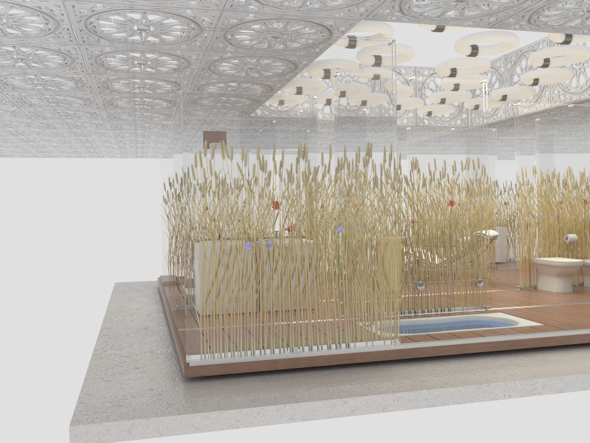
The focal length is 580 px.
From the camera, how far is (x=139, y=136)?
41.0 ft

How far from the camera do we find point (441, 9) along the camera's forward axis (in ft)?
17.0

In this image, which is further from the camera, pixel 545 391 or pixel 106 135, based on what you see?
pixel 106 135

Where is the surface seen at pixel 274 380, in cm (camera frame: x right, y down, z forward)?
(-16, 125, 461)

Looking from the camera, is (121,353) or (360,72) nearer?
(360,72)

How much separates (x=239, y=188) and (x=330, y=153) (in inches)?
32.1

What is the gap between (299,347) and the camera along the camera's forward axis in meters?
4.76

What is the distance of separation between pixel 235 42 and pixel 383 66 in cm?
127

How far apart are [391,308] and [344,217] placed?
0.87 m

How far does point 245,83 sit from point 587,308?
4.70m

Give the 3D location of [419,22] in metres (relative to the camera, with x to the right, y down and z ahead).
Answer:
(1.09, -1.74, 5.09)

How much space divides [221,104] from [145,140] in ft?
30.1

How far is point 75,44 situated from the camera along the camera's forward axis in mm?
5539

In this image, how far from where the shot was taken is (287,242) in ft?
15.5

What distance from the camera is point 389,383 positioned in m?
4.49

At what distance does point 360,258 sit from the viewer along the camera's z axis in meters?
4.89

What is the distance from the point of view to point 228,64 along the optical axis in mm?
4573

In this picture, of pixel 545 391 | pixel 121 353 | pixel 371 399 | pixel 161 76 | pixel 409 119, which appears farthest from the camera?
pixel 161 76

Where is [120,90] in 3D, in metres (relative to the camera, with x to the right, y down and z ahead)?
(-2.33, -1.75, 7.73)

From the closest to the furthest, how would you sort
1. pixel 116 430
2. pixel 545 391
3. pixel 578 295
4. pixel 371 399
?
pixel 116 430 → pixel 371 399 → pixel 545 391 → pixel 578 295

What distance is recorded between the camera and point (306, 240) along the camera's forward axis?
476cm

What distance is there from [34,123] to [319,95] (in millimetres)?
7474

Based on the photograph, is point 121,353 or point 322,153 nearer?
point 322,153
